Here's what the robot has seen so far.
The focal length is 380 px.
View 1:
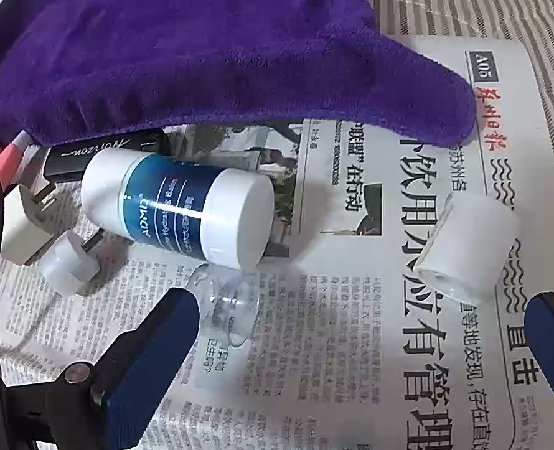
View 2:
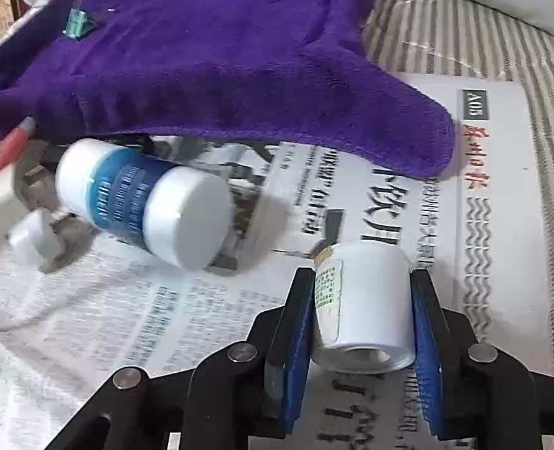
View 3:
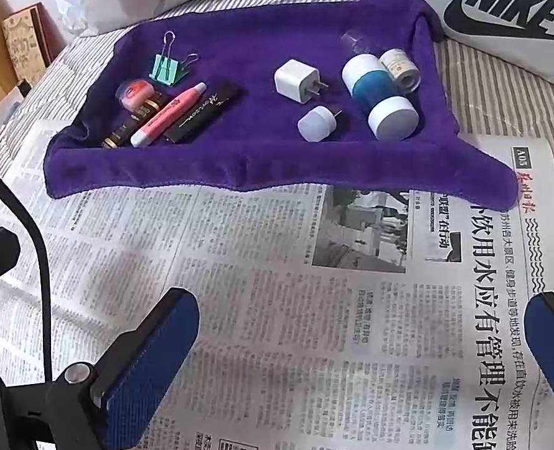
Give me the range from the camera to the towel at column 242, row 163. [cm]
Looking through the camera, the towel at column 242, row 163 is about 26.6 centimeters away.
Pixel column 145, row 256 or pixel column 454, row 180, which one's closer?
Checking pixel column 454, row 180 against pixel column 145, row 256, the one with less depth is pixel column 454, row 180.
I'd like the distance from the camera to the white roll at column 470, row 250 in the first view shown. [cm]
Along the camera's viewing axis, the white roll at column 470, row 250 in the first view shown is 10.9 centimeters out.
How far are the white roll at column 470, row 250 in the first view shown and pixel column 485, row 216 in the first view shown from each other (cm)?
The white roll at column 470, row 250 in the first view shown and pixel column 485, row 216 in the first view shown sit about 1.3 centimeters from each other.
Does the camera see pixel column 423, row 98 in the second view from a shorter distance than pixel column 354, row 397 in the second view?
no
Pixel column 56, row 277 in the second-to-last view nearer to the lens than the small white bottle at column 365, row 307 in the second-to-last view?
no
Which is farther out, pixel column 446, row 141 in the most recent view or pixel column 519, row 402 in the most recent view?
Out of pixel column 446, row 141 in the most recent view and pixel column 519, row 402 in the most recent view, the one further from the camera is pixel column 446, row 141 in the most recent view.
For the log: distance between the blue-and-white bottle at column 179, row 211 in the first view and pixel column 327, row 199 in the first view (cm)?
From the blue-and-white bottle at column 179, row 211 in the first view to pixel column 327, row 199 in the first view it is 6.0 centimeters.
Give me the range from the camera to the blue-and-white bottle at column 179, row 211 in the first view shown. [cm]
Along the camera's viewing axis, the blue-and-white bottle at column 179, row 211 in the first view shown is 12.9 centimeters out.
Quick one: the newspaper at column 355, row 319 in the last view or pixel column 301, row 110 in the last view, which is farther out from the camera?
Comparing the newspaper at column 355, row 319 in the last view and pixel column 301, row 110 in the last view, the more distant object is pixel column 301, row 110 in the last view.
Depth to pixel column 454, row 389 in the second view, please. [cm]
The depth of pixel column 454, row 389 in the second view is 6.6 centimeters.
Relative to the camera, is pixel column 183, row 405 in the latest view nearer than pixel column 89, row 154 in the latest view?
yes
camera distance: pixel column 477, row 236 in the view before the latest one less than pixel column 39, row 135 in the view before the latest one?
yes
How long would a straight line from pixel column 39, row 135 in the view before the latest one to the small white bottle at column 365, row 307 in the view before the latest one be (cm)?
Measured point to point, pixel column 39, row 135 in the view before the latest one and the small white bottle at column 365, row 307 in the view before the latest one are 23.5 centimeters apart.
